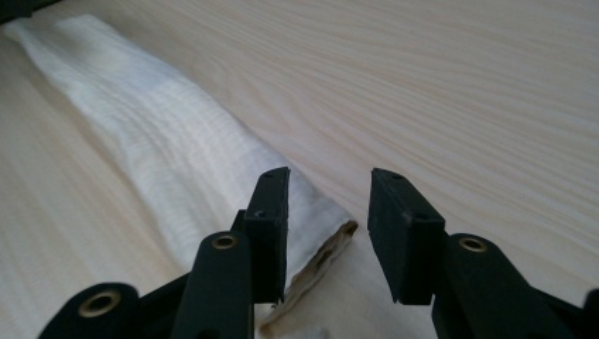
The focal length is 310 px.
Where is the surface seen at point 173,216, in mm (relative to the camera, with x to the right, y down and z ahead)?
(-60, 22, 146)

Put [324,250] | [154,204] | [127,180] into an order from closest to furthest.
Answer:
[324,250], [154,204], [127,180]

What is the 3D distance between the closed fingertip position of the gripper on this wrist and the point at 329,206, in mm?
32

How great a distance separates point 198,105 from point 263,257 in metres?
0.14

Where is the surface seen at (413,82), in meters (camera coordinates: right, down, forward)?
(0.081, -0.062, 0.215)

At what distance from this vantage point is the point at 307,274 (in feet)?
0.42

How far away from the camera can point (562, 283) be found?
5.31 inches

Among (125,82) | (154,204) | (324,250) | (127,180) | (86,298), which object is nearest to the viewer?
(86,298)

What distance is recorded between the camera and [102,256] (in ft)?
0.51

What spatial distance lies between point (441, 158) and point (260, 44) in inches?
6.62

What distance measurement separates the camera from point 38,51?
0.24m

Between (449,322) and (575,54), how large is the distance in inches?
10.28

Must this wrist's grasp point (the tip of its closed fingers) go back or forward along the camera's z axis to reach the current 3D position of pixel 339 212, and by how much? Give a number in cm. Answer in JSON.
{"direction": "forward", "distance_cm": 2.7}

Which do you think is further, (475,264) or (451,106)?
(451,106)

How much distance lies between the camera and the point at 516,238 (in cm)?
14.8

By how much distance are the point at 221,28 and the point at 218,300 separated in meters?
0.27

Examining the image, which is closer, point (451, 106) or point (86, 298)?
point (86, 298)

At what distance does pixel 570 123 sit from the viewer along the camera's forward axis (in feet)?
0.61

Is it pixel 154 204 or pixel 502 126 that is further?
pixel 502 126

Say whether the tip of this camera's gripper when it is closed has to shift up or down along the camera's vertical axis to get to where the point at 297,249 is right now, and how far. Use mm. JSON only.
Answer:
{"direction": "down", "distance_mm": 23}

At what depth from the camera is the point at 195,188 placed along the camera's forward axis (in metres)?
0.16

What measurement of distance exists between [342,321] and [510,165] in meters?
0.13

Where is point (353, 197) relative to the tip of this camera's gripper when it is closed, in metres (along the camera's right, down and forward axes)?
(0.021, 0.006, 0.054)

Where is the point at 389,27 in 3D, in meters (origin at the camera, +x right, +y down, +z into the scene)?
(0.076, -0.120, 0.256)

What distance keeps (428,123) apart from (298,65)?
0.10 meters

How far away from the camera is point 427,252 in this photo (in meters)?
0.07

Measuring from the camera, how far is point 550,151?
0.18 m
